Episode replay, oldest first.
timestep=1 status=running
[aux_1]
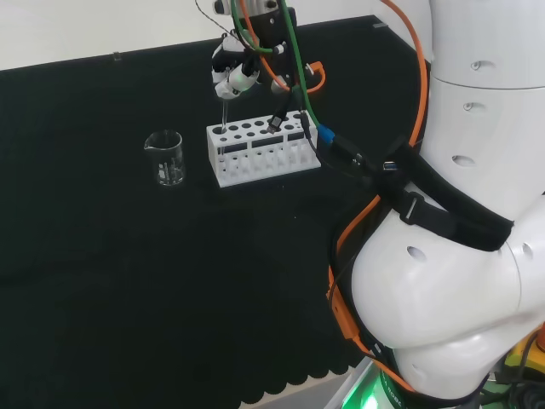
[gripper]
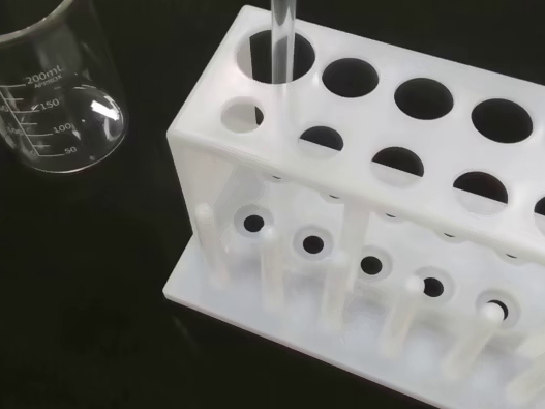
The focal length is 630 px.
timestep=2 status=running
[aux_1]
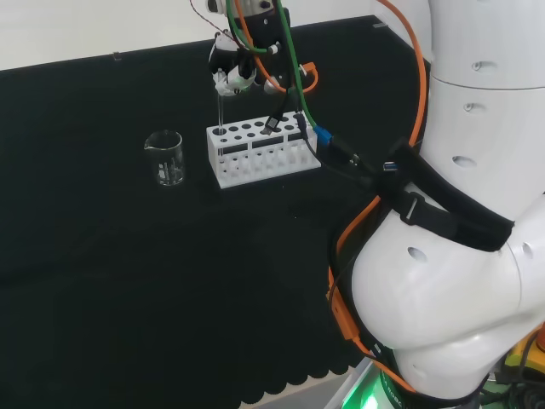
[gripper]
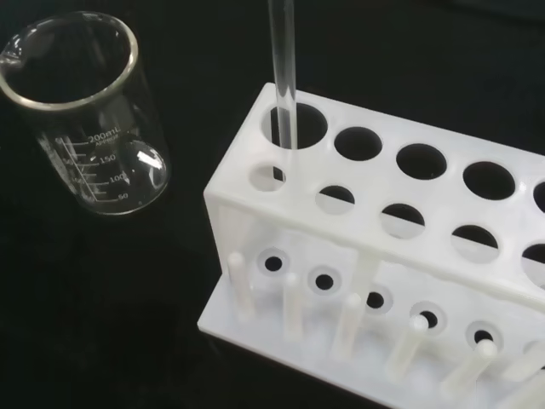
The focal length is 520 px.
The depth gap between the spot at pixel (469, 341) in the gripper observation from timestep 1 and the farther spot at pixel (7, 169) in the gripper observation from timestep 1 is 9.5 cm.
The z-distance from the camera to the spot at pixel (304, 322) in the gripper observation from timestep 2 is 27.3 cm.
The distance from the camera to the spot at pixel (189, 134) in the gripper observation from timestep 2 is 35.3 cm.
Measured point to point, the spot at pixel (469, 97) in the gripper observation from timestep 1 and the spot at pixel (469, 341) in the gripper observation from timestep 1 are 8.8 cm apart.
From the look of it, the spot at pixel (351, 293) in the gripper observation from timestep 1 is 27.3 cm from the camera.
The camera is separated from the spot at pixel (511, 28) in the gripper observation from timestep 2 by 39.9 cm.
